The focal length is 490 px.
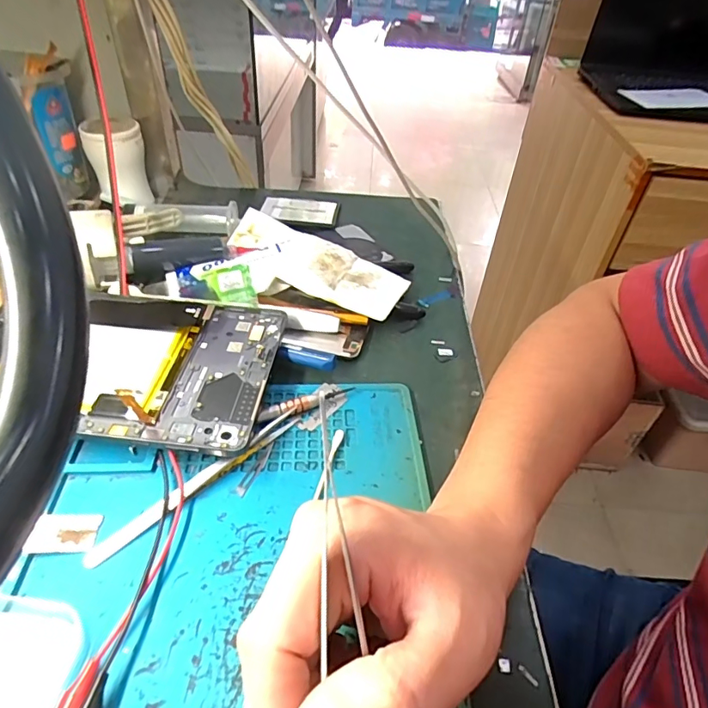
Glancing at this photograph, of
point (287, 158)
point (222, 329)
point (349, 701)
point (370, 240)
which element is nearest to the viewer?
point (349, 701)

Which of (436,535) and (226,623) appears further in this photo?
(226,623)

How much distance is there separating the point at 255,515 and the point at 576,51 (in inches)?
45.81

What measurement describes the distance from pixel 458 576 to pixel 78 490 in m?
0.218

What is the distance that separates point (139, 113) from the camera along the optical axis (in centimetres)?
48.4

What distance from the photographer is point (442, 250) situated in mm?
475

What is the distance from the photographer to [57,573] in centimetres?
23.9

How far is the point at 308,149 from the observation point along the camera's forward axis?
85.08 inches

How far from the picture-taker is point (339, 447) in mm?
303

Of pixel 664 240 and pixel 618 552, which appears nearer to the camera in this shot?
pixel 664 240

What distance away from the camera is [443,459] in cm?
30.2

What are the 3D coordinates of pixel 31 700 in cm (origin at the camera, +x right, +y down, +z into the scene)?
(-13.3, 14.3, 20.1)

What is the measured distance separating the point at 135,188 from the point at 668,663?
0.571 meters

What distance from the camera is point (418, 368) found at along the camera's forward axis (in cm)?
36.0

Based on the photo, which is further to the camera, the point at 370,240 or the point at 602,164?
the point at 602,164

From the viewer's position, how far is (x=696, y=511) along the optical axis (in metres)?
1.150

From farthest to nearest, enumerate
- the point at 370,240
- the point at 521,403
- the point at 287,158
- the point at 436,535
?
the point at 287,158, the point at 370,240, the point at 521,403, the point at 436,535

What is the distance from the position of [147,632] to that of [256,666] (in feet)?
0.363

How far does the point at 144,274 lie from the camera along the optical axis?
40.8cm

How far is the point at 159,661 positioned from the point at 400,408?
0.623 feet

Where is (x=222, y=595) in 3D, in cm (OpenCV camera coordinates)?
(-6.4, 11.7, 23.7)

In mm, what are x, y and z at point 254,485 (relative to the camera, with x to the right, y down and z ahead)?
(-57, 76, 282)

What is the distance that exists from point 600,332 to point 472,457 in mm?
130
